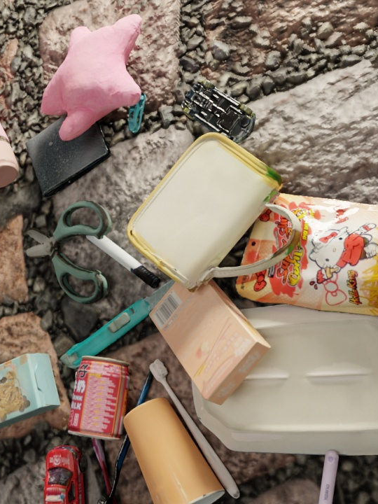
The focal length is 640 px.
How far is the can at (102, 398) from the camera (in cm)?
78.1
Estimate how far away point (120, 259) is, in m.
0.82
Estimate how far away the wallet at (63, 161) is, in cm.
90.3
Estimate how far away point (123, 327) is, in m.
0.81
